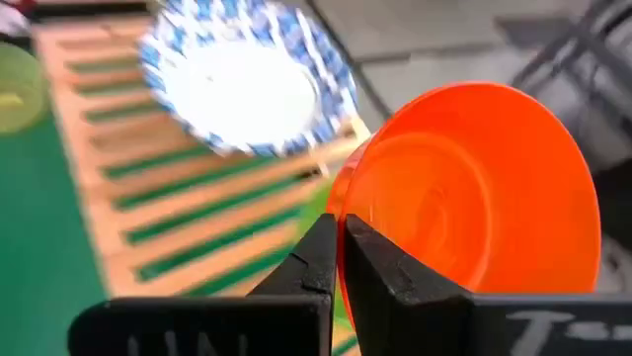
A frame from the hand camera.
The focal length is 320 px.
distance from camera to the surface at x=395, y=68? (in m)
2.053 meters
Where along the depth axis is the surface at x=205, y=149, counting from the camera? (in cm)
26.7 centimeters
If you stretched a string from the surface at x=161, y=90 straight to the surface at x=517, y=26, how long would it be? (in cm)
352.1 centimeters
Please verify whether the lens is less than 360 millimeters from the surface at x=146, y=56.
Yes
